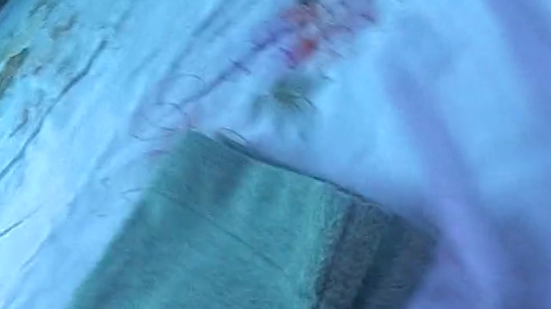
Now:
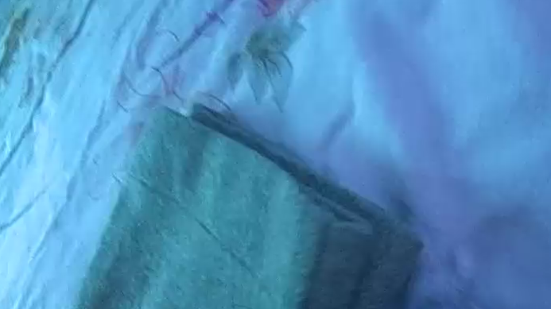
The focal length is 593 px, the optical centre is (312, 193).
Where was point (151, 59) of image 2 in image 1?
[171, 97]
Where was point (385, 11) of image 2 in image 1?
[407, 72]
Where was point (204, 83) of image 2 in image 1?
[226, 120]
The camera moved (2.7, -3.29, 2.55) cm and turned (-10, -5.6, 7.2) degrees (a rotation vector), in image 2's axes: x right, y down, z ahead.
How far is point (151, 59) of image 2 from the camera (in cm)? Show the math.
Match in image 1: (171, 97)
Lens distortion: too large to triangulate
Estimated depth ≈ 30.8 cm
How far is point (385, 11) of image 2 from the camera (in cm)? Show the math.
Match in image 1: (407, 72)
Lens distortion: too large to triangulate
Estimated depth ≈ 19.1 cm
